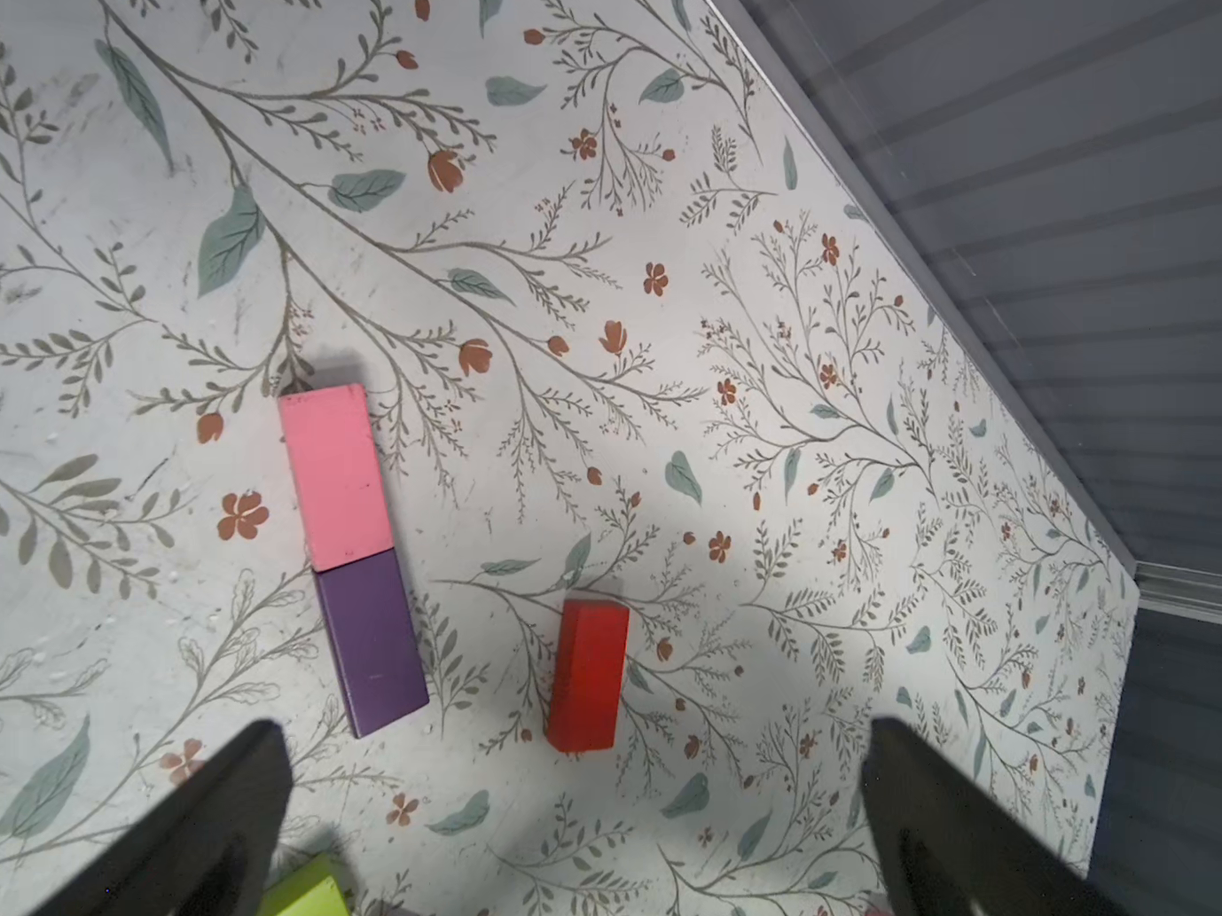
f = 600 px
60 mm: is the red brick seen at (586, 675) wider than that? no
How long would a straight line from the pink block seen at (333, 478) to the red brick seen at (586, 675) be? about 139 mm
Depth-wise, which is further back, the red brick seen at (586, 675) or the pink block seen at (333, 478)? the red brick
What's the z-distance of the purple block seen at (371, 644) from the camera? about 219 mm
